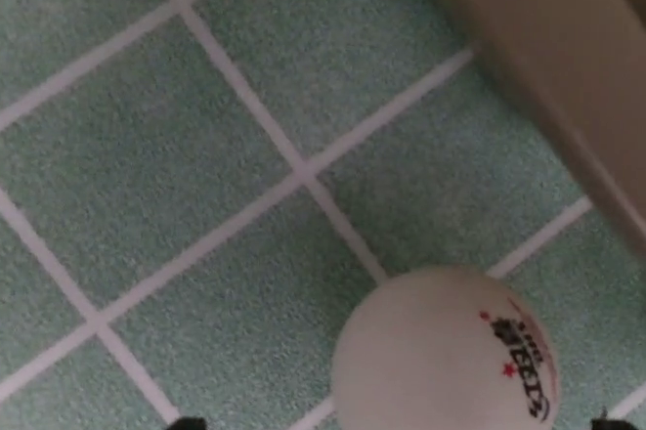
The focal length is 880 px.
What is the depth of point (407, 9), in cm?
17.8
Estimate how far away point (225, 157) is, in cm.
17.0
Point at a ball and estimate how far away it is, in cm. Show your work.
Position in the image: (443, 378)
Endpoints: (338, 421), (548, 345)
Size in the image = sqrt((548 - 338)**2 + (421 - 345)**2) = 223 px
Physical size ~ 3.8 cm
Depth = focal length * physical size / size in the image = 880 * 3.8 / 223 = 15.0 cm
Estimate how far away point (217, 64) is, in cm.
17.0
